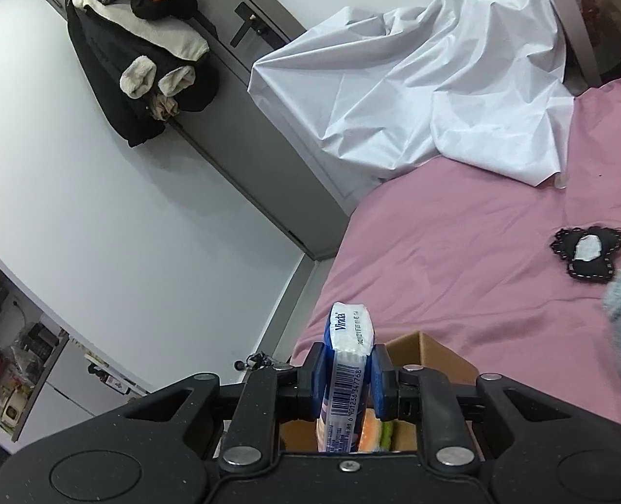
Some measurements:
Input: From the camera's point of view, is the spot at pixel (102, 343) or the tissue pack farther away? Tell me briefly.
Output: the spot at pixel (102, 343)
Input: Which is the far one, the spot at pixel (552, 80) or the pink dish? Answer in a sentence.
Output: No pink dish in view, so I can't say.
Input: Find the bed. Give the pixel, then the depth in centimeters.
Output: (461, 260), 38 centimeters
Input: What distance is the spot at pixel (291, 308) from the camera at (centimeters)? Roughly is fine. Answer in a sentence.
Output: That's 165 centimeters.
